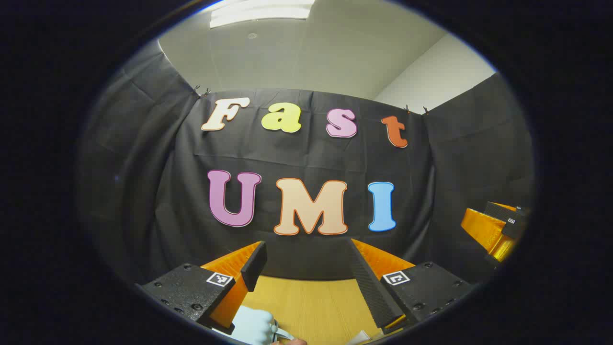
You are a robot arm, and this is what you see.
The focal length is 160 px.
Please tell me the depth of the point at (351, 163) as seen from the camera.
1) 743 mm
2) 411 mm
1)

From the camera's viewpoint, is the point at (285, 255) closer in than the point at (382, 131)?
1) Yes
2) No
1)

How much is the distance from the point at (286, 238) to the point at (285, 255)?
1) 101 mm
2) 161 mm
1)

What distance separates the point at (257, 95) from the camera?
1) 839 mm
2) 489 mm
1)

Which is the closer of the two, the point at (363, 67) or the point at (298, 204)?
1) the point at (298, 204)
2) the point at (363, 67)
1)

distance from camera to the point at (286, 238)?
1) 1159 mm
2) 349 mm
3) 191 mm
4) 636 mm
4)

